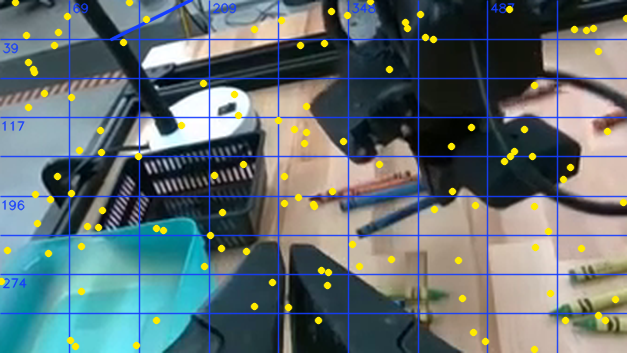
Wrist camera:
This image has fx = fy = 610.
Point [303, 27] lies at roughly 810 millimetres from the camera.
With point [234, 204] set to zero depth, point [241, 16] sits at 2317 millimetres.
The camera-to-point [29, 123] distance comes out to 2798 millimetres.
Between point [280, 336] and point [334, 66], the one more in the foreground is point [280, 336].
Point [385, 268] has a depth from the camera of 481 millimetres.
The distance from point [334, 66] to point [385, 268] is 300 millimetres.
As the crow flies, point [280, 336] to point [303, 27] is 770 millimetres.
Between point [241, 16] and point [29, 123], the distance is 1169 millimetres.
